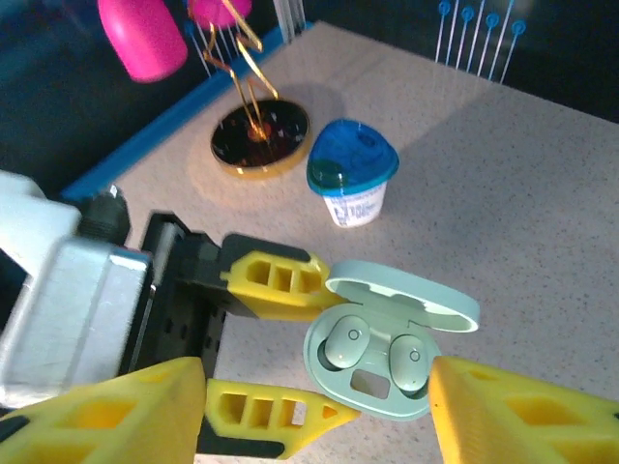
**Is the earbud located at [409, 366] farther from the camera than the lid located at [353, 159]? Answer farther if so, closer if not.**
Closer.

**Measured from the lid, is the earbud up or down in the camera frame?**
Down.

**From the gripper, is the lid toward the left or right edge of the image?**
Right.

